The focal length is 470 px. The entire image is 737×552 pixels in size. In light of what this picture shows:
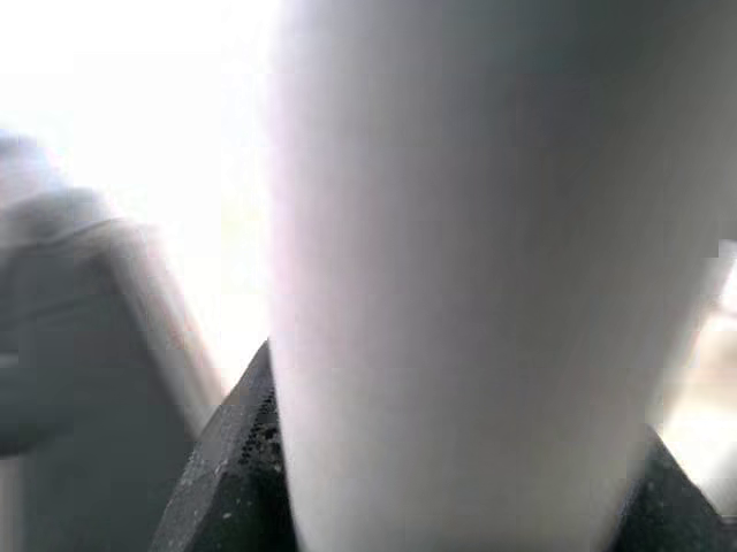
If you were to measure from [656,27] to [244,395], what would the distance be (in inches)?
2.62

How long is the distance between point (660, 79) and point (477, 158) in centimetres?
1.7

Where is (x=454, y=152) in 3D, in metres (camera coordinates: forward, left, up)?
(0.044, -0.008, 0.011)

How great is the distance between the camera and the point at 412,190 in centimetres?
4.6

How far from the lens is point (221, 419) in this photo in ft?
0.222

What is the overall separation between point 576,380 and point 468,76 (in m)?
0.035

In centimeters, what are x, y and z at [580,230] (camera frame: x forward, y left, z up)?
(4.6, -2.1, 0.4)

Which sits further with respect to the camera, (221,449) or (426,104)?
(221,449)

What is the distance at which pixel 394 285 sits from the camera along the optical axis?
50 millimetres

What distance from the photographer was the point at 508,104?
0.042 m

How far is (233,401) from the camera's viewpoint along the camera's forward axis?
7.0 centimetres

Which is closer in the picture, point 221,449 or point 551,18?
point 551,18

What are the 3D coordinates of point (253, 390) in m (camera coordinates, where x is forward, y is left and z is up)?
(0.072, 0.018, -0.018)

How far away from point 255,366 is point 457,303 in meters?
0.042

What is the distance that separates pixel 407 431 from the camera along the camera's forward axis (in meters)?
0.057

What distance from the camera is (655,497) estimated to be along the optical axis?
6.3cm

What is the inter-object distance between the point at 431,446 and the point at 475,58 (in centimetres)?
4.3

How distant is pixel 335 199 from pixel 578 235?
0.98 inches

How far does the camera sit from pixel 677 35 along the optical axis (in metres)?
0.040

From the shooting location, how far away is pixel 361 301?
0.053 m
